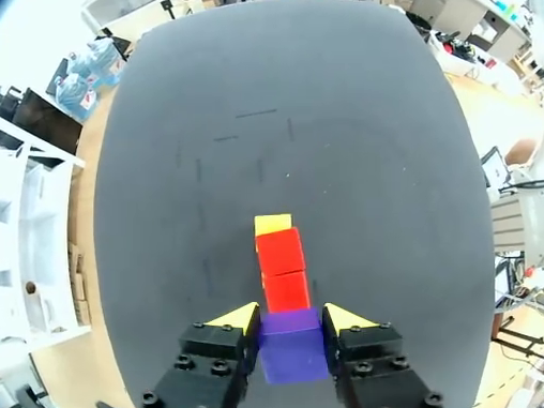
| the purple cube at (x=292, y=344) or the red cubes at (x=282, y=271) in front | the purple cube |
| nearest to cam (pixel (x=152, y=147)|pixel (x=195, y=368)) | pixel (x=195, y=368) |
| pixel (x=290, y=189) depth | 28.3 cm |
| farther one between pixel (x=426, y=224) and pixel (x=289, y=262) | pixel (x=426, y=224) |
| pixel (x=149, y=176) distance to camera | 30.4 cm |
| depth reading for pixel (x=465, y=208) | 25.9 cm |
